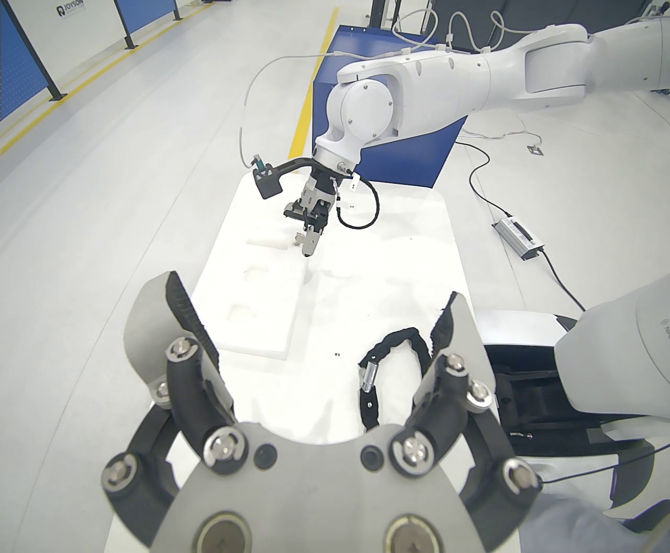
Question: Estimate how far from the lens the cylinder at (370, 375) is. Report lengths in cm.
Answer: 41.6

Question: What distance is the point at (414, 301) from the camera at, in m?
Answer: 0.542

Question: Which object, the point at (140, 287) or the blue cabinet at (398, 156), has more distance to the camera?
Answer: point at (140, 287)

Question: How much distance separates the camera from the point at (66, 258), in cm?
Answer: 126.1

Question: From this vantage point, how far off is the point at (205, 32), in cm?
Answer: 330.4

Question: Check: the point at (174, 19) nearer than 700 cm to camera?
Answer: yes

